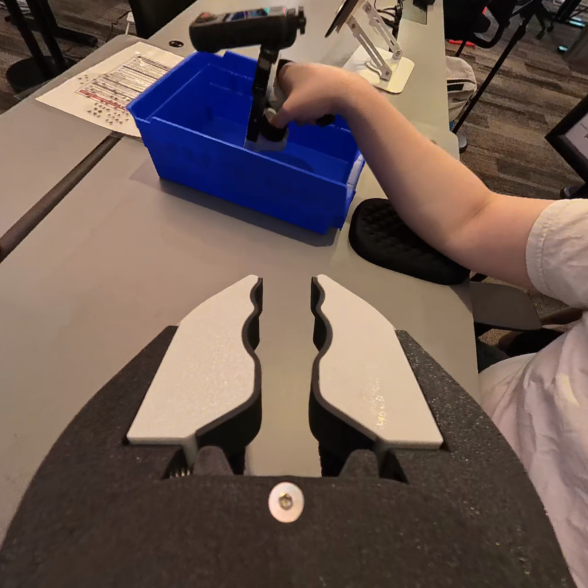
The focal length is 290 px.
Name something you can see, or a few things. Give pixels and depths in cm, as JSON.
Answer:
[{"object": "printed sheet", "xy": [114, 86], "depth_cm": 53.2}, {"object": "grey table", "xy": [91, 268], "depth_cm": 34.8}, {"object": "blue bin", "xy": [242, 173], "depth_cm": 37.7}, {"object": "white stand", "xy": [372, 49], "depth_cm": 72.2}]

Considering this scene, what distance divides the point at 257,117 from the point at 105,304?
0.973 feet

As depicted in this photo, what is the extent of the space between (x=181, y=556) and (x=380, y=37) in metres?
1.159

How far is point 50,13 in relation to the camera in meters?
1.861

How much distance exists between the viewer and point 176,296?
0.349m

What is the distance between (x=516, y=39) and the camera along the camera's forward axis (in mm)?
1468

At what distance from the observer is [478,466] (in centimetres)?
5.9

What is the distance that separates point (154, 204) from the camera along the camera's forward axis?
1.353ft

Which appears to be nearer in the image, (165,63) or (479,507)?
(479,507)

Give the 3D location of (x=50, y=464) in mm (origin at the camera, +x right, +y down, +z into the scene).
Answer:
(-48, 34, 57)

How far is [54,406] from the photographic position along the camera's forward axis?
0.271 metres

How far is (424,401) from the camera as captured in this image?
0.072 m

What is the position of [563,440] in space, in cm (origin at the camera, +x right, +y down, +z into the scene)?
(26.1, 14.2, 28.7)

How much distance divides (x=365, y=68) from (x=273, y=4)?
1.327 ft

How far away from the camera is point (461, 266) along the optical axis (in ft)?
1.415

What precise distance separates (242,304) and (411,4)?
1576 millimetres

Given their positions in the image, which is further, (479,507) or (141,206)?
(141,206)
